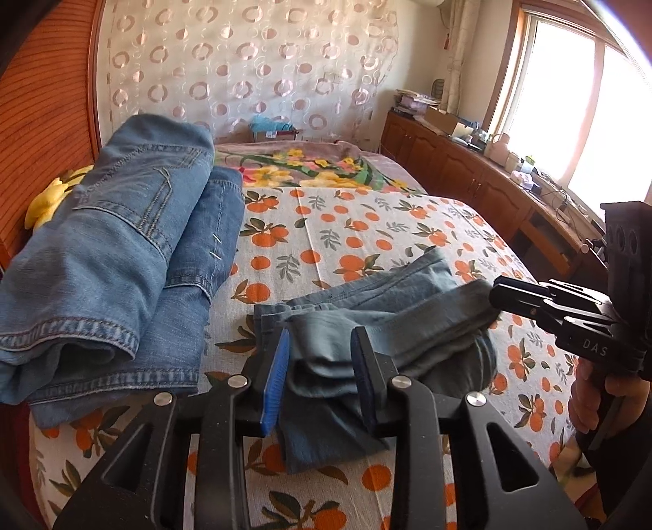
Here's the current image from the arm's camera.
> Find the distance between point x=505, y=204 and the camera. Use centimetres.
Somewhere near 107.8 cm.
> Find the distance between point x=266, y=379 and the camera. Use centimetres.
Somewhere near 7.8 cm.
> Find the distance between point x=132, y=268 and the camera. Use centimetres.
Somewhere near 10.9 cm.
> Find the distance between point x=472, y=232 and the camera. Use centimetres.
Somewhere near 37.1 cm.
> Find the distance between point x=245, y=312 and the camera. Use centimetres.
Somewhere near 19.9 cm.
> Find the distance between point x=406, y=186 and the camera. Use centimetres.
Somewhere near 112.0 cm.
